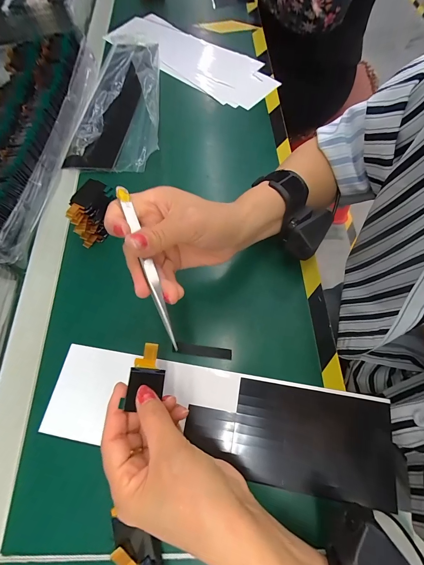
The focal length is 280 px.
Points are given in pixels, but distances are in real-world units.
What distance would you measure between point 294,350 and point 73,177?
15.08 inches

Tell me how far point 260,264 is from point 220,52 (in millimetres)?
434

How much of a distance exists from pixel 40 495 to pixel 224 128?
0.536 metres

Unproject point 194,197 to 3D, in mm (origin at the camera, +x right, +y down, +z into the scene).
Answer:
(-14, -68, 221)

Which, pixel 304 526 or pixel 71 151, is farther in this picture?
pixel 71 151

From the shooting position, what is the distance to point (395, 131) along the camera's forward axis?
232mm

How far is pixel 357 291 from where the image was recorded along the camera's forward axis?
1.074 feet

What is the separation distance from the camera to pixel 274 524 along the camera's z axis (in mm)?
179

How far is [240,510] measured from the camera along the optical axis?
0.164 meters

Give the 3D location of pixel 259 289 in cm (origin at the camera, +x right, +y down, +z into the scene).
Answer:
(5.7, 0.8, 33.1)

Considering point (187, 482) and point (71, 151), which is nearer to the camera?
point (187, 482)

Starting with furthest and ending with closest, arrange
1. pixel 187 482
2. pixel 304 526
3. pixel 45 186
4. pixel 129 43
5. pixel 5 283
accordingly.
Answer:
pixel 129 43 → pixel 45 186 → pixel 5 283 → pixel 304 526 → pixel 187 482

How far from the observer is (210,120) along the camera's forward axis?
473mm

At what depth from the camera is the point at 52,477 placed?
243 mm

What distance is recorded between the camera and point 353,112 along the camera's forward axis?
28.4cm

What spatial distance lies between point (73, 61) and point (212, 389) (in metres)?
0.555

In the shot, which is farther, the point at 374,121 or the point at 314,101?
the point at 314,101

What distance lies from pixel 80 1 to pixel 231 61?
0.357 metres

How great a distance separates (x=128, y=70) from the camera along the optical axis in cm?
48.0

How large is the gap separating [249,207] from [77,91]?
0.399 meters

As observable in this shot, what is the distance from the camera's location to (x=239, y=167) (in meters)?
0.544

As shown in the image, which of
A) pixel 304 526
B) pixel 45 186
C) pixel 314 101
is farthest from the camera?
pixel 314 101

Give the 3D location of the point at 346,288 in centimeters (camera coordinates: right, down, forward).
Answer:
(17.0, 0.8, 34.8)
